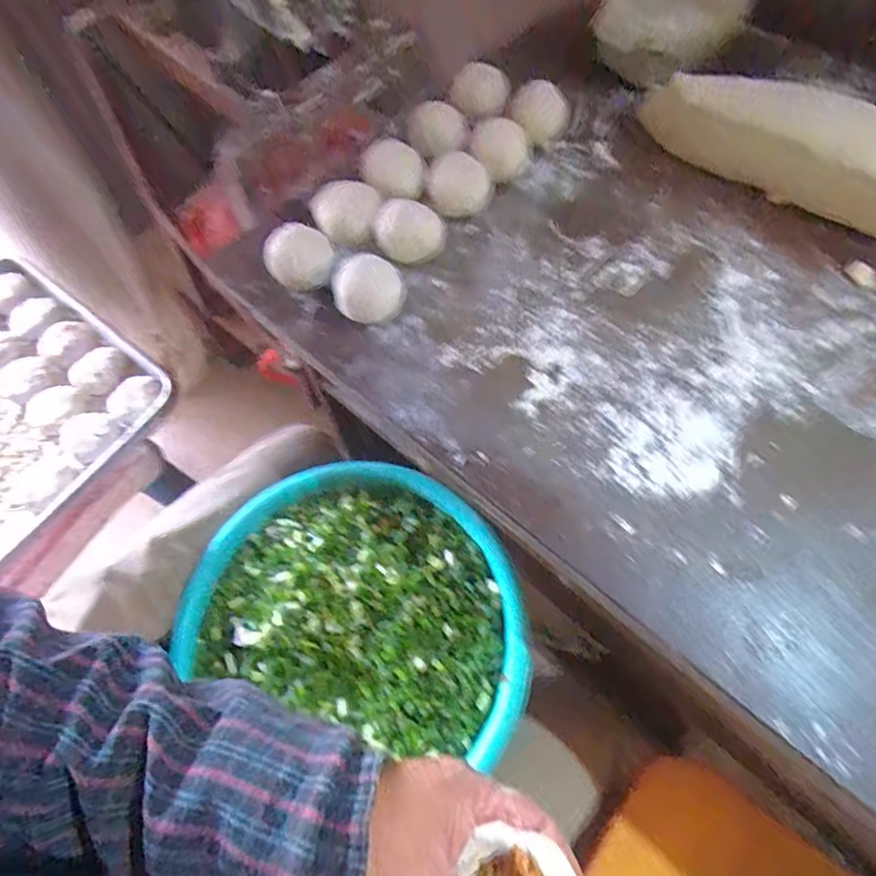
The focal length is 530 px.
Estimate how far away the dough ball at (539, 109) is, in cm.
46.4
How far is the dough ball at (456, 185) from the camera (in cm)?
44.4
